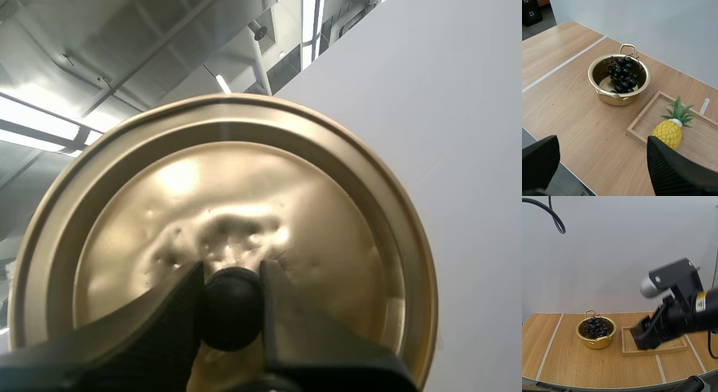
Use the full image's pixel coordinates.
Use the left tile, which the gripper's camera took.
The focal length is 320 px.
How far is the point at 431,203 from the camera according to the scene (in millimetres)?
344

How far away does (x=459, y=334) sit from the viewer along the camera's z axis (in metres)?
0.306

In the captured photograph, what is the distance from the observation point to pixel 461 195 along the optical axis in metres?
0.337

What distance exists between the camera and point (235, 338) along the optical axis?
0.362 ft

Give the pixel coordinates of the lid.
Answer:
[246, 188]

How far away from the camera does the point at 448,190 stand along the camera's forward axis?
0.341 metres

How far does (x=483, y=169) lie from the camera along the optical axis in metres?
0.333
